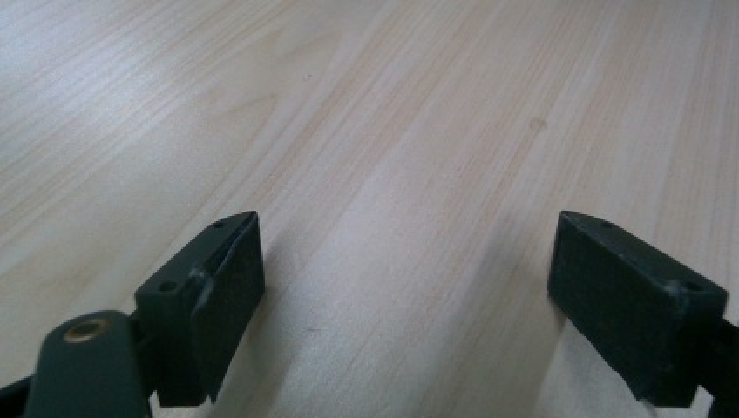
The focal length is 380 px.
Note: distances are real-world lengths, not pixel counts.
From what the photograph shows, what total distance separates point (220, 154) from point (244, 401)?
0.08 metres

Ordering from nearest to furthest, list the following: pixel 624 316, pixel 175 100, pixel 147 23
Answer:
1. pixel 624 316
2. pixel 175 100
3. pixel 147 23

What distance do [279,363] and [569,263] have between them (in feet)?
0.24

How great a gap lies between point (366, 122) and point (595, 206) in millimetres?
78

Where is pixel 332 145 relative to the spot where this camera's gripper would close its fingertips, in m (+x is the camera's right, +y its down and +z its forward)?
(-0.022, -0.029, 0.015)

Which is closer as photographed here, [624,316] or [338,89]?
[624,316]

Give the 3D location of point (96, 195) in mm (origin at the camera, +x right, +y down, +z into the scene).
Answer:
(-87, -4, 119)

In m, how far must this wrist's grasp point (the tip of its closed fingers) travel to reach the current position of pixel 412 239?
0.004

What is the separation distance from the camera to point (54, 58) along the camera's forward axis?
5.89 inches

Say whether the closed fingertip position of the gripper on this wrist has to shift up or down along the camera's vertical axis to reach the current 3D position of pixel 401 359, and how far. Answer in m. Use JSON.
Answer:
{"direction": "down", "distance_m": 0.031}

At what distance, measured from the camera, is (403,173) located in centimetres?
12.3

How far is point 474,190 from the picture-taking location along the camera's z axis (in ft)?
0.39

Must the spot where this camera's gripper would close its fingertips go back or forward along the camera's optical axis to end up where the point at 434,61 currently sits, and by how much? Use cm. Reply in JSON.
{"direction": "forward", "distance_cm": 3.4}

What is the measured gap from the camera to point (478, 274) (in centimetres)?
10.7

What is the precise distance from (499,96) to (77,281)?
0.15 m

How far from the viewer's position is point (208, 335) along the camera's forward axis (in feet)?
0.22

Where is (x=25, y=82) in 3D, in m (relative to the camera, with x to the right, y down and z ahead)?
(-0.131, -0.048, 0.143)

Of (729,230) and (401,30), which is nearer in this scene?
(729,230)

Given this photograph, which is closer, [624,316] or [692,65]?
[624,316]

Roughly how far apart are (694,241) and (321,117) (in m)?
0.12

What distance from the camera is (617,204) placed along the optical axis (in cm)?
11.6

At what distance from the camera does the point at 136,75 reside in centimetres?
14.5

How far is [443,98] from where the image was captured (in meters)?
0.14

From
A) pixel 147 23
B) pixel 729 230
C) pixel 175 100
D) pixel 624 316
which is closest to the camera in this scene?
pixel 624 316

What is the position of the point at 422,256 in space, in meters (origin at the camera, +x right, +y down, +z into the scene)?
(0.015, 0.014, 0.110)

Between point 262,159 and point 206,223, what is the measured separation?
2.7 cm

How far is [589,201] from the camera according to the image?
0.12 meters
